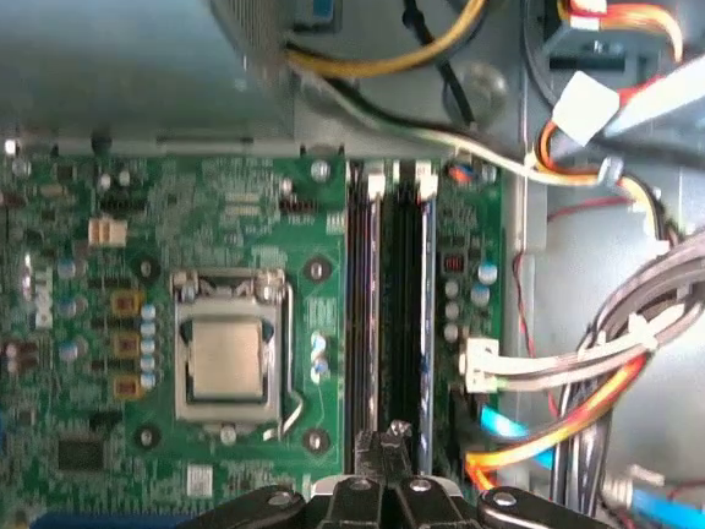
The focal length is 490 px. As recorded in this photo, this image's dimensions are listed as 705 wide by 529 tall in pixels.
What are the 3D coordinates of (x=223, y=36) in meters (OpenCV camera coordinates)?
(-0.030, -0.052, 0.110)

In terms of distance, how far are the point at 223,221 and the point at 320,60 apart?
0.078 metres

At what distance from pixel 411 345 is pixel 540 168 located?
0.290ft

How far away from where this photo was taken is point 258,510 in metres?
0.094

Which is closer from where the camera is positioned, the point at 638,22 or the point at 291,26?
the point at 638,22

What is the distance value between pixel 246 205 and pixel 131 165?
0.054m

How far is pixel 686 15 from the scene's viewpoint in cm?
17.5

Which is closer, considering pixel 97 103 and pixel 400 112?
pixel 97 103

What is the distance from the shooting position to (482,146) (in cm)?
20.1

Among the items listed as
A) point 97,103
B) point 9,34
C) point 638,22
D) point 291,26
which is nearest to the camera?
point 9,34

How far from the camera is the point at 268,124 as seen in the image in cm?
19.1

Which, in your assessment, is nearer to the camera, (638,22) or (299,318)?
(638,22)

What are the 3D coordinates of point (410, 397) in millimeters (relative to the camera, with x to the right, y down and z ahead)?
(24, 56, 204)

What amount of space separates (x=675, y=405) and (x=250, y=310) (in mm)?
208

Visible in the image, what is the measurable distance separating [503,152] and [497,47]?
55mm

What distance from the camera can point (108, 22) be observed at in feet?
0.342

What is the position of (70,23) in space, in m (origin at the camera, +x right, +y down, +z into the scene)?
(-0.062, -0.053, 0.104)

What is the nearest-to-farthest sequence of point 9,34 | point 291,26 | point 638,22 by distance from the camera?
1. point 9,34
2. point 638,22
3. point 291,26

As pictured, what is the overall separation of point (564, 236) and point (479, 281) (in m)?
0.052

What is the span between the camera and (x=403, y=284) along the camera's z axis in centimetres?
20.4

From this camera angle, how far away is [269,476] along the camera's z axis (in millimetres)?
215

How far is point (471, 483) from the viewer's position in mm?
190

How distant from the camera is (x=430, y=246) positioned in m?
0.189
